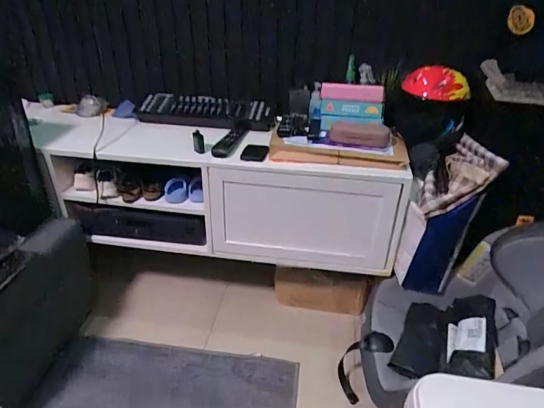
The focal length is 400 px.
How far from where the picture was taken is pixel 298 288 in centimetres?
153.0

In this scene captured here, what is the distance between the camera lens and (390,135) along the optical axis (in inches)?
45.92

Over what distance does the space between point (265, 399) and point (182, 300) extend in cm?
50.4

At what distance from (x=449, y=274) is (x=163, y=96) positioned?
1.12m

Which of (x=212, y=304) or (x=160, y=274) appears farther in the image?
(x=160, y=274)

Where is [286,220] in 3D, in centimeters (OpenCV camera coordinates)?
(4.6, 4.9, 122.8)

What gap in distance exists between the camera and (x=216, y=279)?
1630mm

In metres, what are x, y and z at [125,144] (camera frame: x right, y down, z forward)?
(-0.435, -0.176, 1.189)

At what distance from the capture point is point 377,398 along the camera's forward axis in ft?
3.32

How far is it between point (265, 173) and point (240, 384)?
67.2 cm

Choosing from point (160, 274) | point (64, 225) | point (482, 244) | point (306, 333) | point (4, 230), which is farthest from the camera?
point (160, 274)

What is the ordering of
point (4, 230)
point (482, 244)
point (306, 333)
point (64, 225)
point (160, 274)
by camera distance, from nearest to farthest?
point (4, 230), point (482, 244), point (64, 225), point (306, 333), point (160, 274)

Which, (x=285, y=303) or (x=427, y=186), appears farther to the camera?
(x=285, y=303)

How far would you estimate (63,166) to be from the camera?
1225 mm

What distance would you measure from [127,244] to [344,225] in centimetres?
72.8

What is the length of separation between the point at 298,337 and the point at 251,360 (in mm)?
202

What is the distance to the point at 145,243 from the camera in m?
1.35

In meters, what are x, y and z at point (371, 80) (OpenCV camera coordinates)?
(0.328, -0.405, 1.319)

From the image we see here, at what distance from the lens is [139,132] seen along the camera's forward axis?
4.123 ft

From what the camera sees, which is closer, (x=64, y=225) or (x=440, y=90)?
(x=440, y=90)

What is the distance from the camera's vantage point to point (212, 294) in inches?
61.93

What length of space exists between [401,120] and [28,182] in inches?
43.84

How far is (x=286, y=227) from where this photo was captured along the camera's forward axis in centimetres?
124.3
